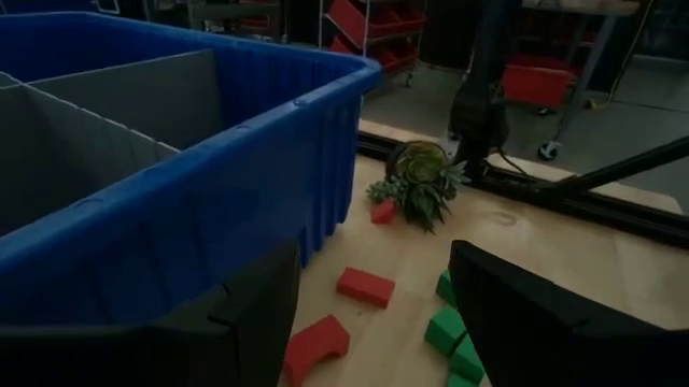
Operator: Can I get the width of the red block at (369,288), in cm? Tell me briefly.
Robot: Roughly 3.2 cm.
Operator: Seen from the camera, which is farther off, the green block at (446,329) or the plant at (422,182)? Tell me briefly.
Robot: The farther one is the plant.
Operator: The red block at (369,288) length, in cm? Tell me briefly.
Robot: close to 6.1 cm
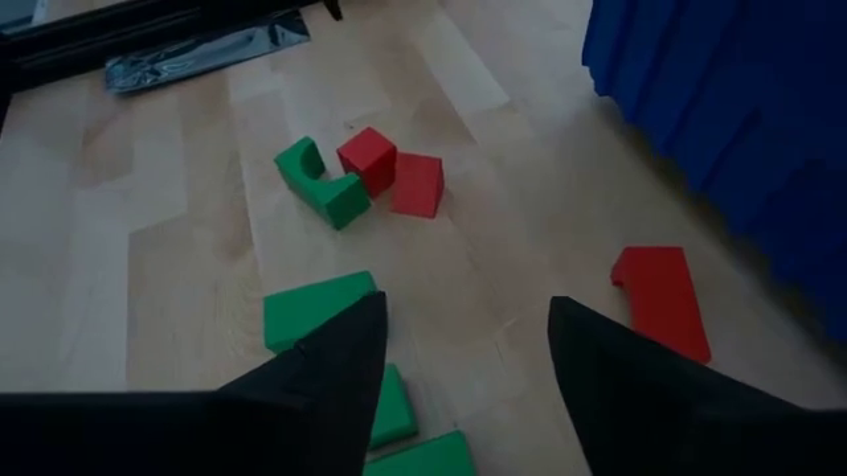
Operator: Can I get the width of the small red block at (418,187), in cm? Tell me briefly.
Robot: Roughly 3.1 cm.
